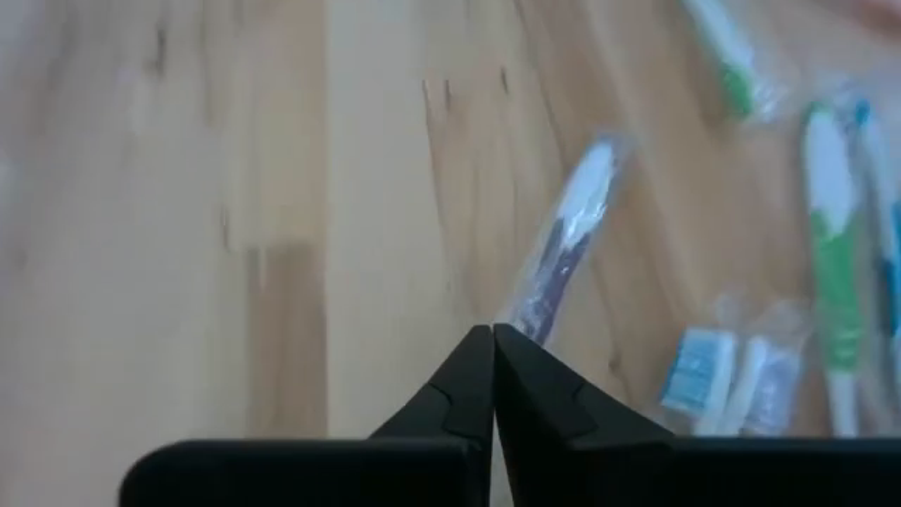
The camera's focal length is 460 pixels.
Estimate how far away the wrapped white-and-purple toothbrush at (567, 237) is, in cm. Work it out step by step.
Physical size ~ 1.5 cm
Endpoints: (551, 230), (587, 246)
Size in the image = sqrt((587 - 551)**2 + (246 - 230)**2) = 39 px
Distance from the camera = focal length * physical size / size in the image = 460 * 1.5 / 39 = 17.7 cm
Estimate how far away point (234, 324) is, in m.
0.160
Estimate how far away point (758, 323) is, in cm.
15.4
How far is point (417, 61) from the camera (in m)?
0.214
